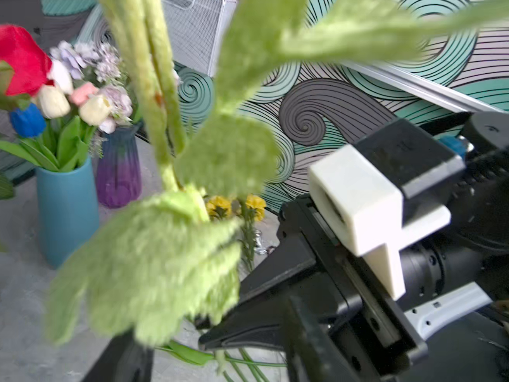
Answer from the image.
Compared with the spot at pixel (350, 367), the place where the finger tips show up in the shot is higher.
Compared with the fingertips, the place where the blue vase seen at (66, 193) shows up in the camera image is higher.
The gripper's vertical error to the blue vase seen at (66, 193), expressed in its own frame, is 0.136 m down.
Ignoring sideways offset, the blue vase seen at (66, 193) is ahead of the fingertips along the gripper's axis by 0.260 m.
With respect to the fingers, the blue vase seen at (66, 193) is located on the left.
